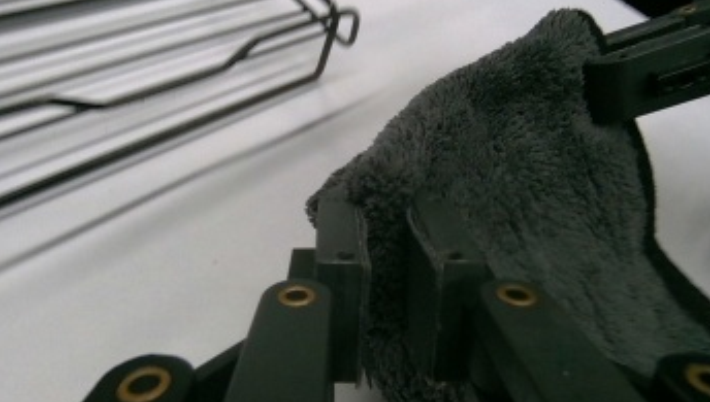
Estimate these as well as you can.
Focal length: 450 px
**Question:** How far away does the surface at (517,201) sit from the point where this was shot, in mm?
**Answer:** 151 millimetres

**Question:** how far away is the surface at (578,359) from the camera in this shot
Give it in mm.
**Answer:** 56 millimetres

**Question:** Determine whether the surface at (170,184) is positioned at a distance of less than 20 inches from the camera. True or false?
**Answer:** true

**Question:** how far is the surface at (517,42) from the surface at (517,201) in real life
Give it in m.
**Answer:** 0.05 metres

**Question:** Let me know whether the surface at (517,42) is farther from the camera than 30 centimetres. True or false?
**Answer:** false

